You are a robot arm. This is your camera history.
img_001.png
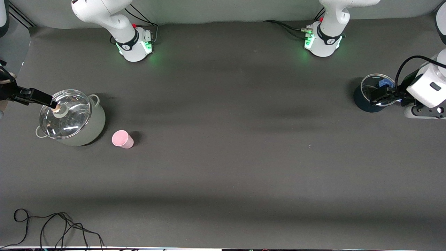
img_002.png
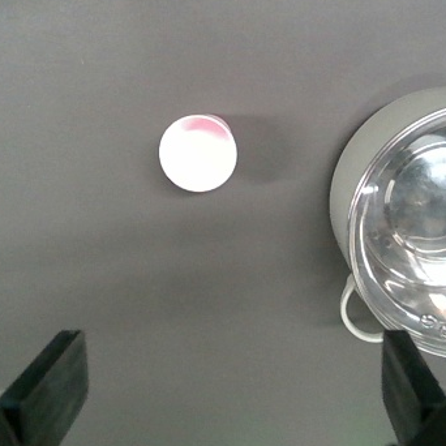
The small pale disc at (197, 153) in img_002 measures 8.2 cm across.
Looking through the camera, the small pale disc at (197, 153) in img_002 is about 52.4 cm away.
